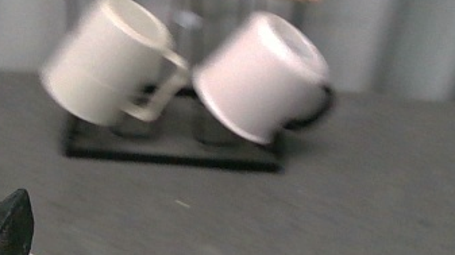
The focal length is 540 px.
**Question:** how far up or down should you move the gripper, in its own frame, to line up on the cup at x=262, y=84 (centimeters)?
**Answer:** down 16.2

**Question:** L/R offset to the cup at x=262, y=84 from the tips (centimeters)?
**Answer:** right 4.5

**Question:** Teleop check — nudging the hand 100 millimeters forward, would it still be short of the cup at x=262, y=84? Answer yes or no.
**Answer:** yes

